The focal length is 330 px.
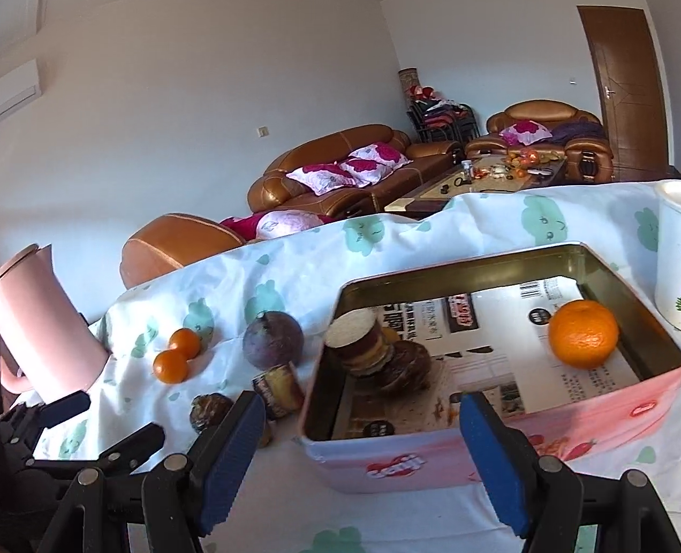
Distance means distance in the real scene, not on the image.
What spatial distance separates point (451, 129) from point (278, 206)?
7.777ft

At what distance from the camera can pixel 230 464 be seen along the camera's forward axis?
2.96 inches

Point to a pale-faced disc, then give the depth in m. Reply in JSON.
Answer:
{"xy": [354, 327], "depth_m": 0.191}

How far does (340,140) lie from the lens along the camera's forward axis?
9.851 feet

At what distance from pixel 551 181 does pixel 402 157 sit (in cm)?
178.5

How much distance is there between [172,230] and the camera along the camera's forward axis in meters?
1.239

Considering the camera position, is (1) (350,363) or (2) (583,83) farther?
(2) (583,83)

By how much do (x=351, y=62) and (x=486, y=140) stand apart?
1.805 m

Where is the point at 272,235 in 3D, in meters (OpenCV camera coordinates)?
(-0.291, -0.176, 1.380)

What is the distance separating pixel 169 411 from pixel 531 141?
3484mm

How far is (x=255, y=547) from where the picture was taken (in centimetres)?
12.4

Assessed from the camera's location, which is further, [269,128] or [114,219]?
[269,128]

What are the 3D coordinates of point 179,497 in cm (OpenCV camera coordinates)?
(-3.8, 4.9, 5.6)

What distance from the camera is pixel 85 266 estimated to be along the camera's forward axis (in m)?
1.768

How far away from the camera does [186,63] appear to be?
81.52 inches

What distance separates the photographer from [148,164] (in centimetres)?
202.6

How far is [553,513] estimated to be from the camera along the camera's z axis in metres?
0.044

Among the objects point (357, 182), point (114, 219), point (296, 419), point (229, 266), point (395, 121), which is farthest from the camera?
point (395, 121)
